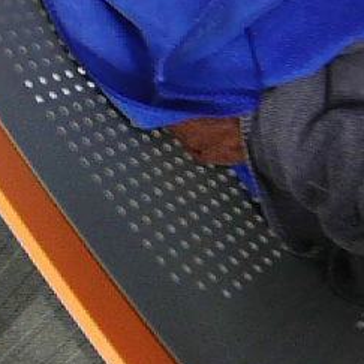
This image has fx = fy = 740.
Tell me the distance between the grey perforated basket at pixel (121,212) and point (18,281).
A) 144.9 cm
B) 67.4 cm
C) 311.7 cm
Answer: A)
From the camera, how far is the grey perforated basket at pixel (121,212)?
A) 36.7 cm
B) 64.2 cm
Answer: A)
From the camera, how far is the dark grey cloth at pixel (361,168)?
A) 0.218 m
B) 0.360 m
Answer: B)
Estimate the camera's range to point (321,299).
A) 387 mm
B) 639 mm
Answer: A)
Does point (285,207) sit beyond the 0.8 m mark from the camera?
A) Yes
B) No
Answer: B)
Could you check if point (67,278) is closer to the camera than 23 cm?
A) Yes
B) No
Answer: B)
